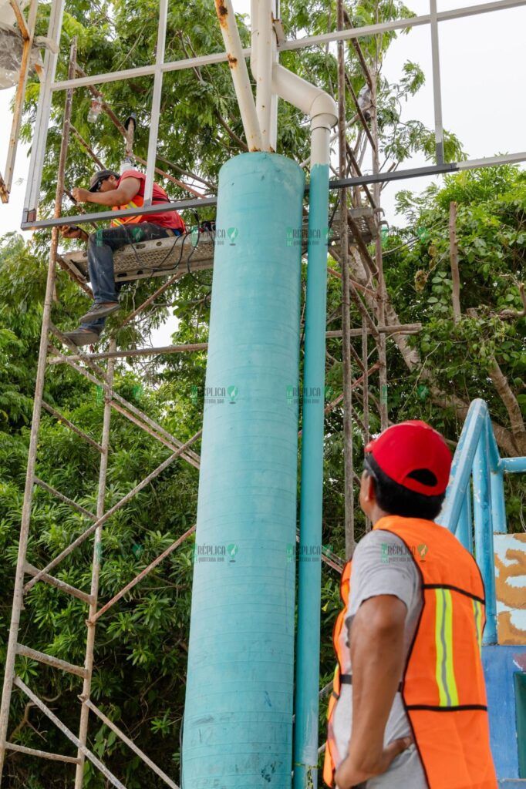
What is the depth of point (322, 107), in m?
5.230
